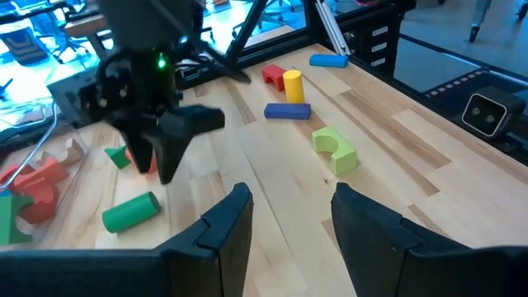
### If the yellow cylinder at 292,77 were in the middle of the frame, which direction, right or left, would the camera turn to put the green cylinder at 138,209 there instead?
Left

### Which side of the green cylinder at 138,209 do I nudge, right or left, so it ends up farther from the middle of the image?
Right

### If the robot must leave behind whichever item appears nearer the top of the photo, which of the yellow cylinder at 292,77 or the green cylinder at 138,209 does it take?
The green cylinder

